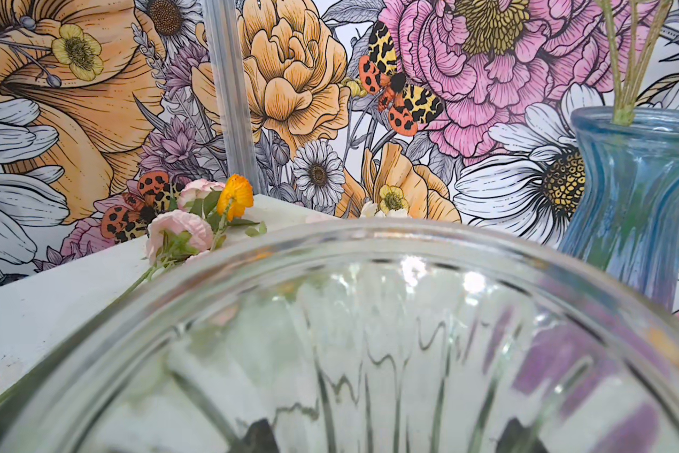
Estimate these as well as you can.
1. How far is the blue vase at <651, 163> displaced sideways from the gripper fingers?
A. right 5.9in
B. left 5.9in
A
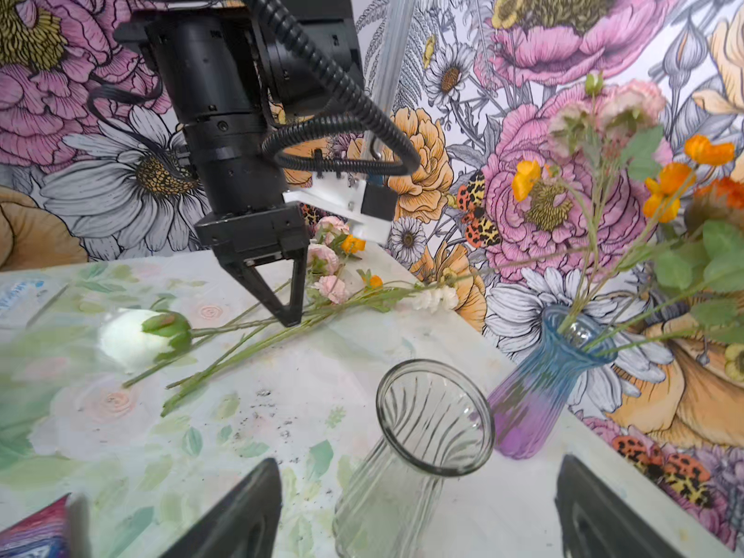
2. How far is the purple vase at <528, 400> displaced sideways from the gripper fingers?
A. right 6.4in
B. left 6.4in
A
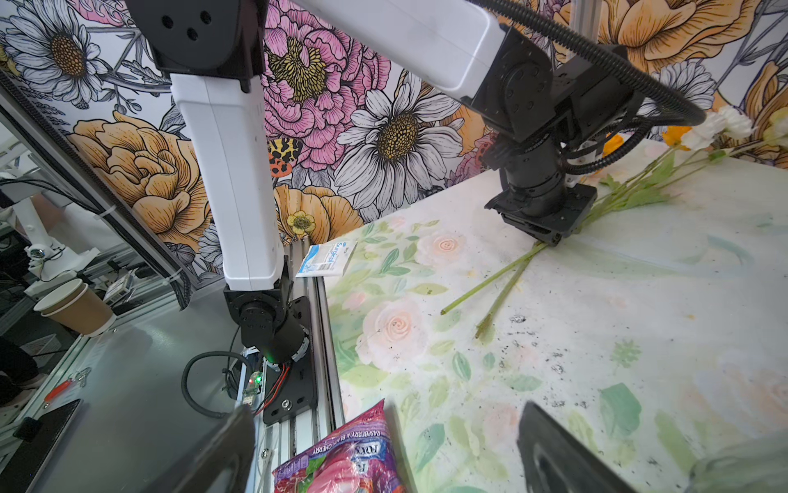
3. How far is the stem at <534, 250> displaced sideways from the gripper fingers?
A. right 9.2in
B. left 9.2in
A
